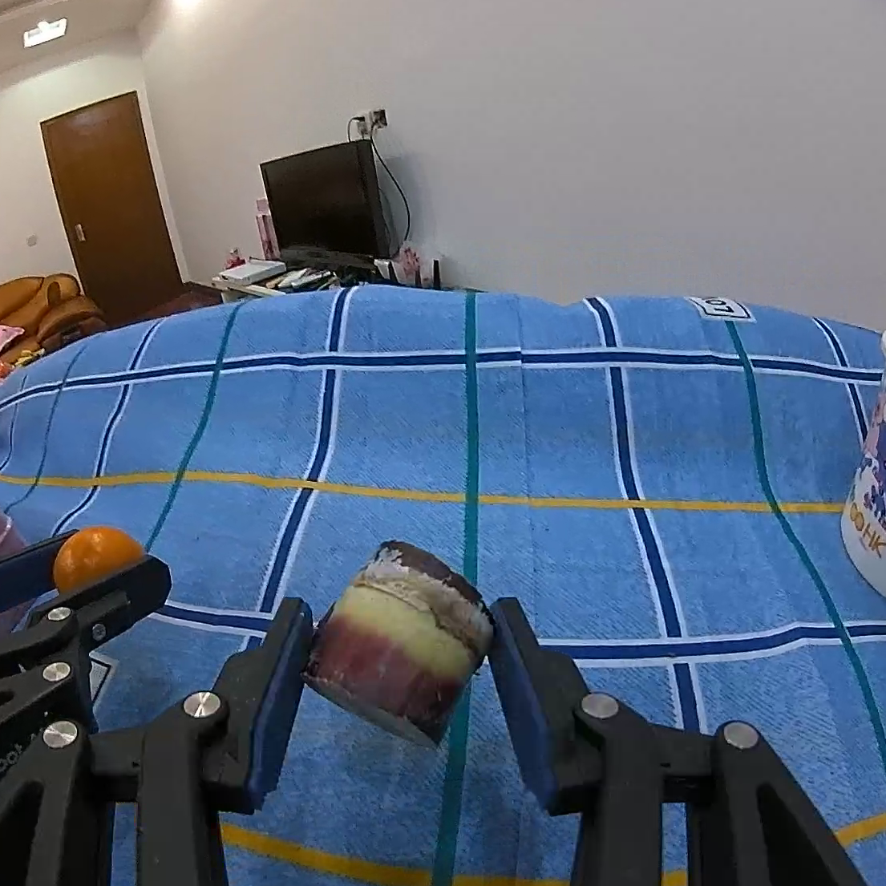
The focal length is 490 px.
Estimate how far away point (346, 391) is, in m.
0.263
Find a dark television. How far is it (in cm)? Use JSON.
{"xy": [325, 200], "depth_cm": 162.4}
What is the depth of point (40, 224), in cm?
279.8
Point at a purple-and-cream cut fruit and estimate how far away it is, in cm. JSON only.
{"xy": [401, 641], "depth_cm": 9.5}
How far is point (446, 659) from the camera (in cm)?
9.6
